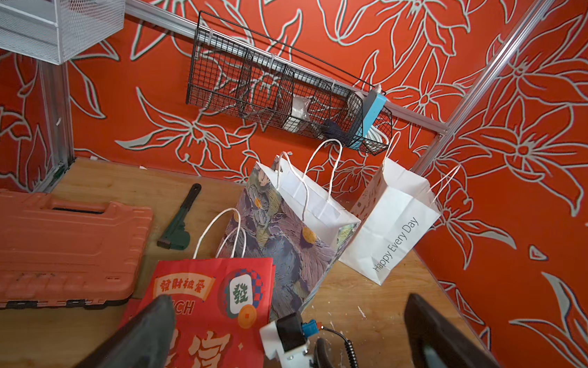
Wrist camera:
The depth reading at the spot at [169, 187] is 26.2 in.
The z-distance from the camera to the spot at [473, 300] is 32.1 in.
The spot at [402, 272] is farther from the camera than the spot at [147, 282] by 13.3 in.
